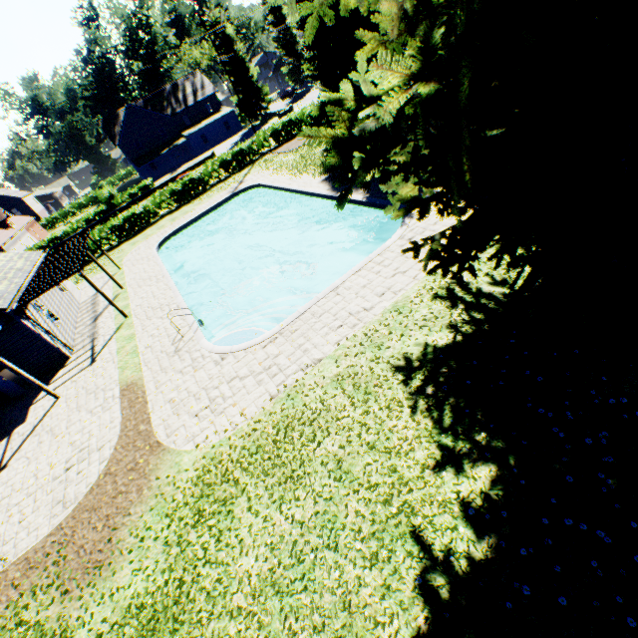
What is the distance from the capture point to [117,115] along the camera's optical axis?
57.8 m

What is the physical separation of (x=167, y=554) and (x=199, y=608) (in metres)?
1.44

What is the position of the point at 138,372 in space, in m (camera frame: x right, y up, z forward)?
(-7.14, -2.10, 12.59)

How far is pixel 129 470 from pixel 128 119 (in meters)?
66.7

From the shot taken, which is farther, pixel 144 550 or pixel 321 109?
pixel 321 109

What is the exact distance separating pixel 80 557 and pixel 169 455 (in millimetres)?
2735

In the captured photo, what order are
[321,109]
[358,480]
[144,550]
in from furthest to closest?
[321,109] → [144,550] → [358,480]

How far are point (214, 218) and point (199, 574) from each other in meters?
26.0

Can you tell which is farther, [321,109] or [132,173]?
[132,173]

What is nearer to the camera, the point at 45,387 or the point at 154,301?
the point at 45,387

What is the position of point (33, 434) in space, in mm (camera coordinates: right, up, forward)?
(-10940, -4410, 12219)

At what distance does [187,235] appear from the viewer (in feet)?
87.8

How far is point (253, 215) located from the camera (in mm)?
28719

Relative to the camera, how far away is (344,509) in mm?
6023

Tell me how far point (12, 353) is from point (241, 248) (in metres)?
15.0

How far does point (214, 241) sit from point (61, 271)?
13.5m

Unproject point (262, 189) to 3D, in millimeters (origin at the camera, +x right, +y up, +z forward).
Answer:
(-4682, 10731, 26516)

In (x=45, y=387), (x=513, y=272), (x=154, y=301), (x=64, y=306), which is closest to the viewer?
(x=513, y=272)

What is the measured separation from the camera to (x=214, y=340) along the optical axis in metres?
12.8

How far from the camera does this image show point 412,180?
26.3 feet

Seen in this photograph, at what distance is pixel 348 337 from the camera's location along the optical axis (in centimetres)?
929

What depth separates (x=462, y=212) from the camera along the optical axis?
567 centimetres

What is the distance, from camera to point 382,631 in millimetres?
4652
